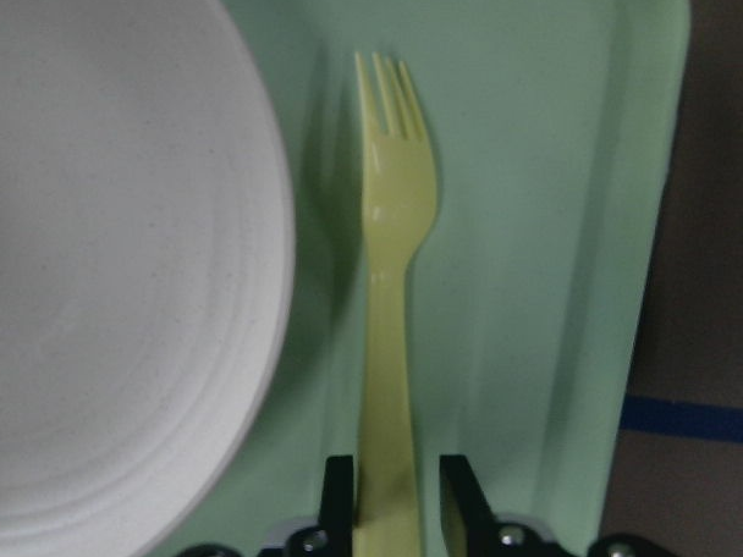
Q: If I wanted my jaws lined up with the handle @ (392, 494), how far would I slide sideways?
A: 1 millimeter to the left
